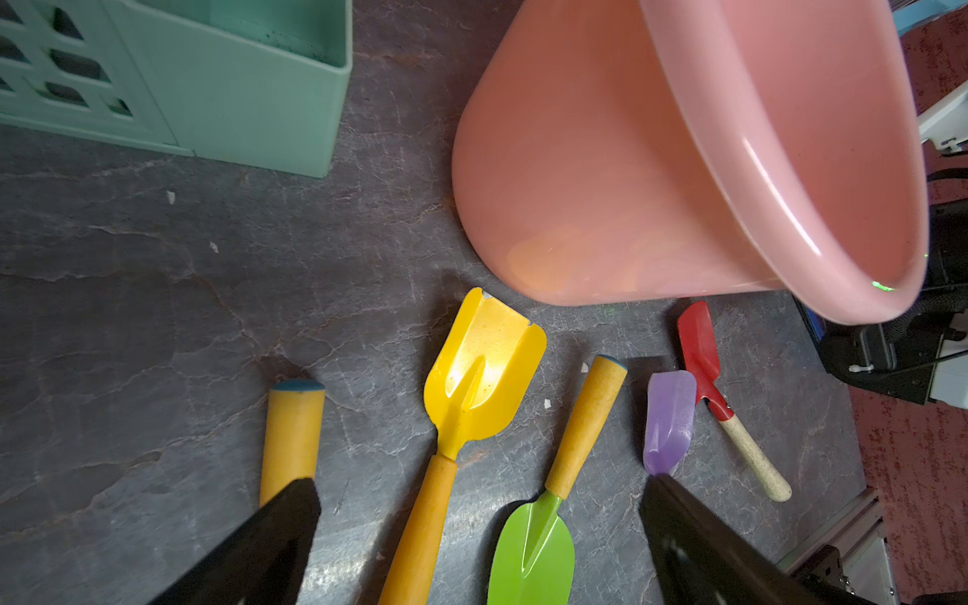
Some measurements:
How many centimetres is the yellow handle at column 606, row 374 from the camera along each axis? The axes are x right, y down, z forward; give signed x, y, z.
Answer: (9.5, 5.2, 25.4)
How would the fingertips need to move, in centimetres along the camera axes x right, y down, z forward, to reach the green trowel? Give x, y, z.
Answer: (3.7, 12.6, 14.2)
